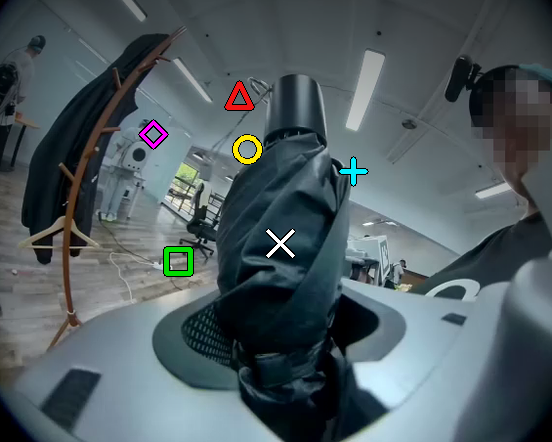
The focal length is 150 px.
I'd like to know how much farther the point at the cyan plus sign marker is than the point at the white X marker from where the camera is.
~2.88 metres
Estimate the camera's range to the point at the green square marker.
~1.90 metres
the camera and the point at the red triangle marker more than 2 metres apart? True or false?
True
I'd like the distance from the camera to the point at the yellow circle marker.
~3.57 metres
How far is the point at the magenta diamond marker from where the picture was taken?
~2.75 metres
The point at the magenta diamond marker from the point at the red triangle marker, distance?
~2.43 metres
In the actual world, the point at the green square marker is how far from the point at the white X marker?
~2.39 metres
